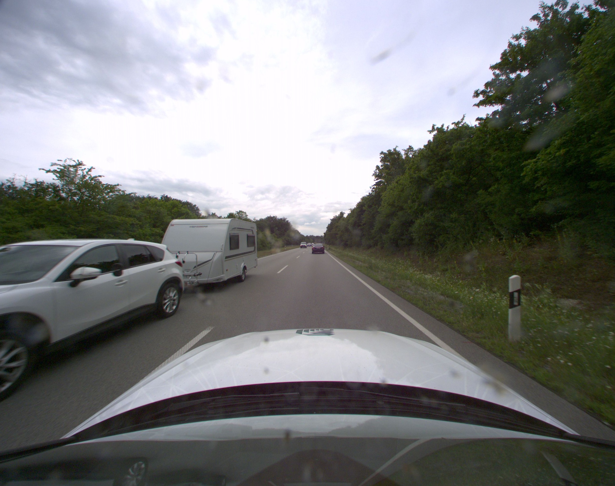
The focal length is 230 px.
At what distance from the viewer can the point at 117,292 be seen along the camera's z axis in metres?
3.72

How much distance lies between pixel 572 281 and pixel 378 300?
5447 millimetres

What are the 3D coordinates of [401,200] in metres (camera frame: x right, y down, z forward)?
(7.27, -3.31, 18.72)

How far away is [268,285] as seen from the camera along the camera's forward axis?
27.8 ft

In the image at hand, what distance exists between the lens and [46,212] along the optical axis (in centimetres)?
1743

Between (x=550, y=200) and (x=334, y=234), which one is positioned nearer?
(x=550, y=200)

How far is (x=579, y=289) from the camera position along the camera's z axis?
5.97m

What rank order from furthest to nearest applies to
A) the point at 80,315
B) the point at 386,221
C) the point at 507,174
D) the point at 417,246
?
the point at 386,221 → the point at 417,246 → the point at 507,174 → the point at 80,315

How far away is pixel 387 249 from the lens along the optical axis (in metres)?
21.6

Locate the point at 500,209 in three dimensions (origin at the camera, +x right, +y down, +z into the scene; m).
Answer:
(9.99, -1.69, 12.17)

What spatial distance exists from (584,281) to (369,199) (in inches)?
928

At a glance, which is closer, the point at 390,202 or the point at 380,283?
the point at 380,283

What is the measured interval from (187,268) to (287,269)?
8292mm

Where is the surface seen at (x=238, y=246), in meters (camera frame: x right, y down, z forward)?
(-2.84, 0.17, 8.85)

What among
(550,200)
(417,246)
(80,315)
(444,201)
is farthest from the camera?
(417,246)

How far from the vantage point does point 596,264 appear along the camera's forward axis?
630cm

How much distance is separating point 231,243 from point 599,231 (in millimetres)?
11604

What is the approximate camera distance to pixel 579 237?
25.1 feet

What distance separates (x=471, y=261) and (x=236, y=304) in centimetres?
1075

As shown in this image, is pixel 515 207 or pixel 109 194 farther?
pixel 109 194

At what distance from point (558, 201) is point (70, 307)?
1192 cm

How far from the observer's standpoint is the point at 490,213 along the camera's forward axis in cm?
1182

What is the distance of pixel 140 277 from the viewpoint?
414 centimetres
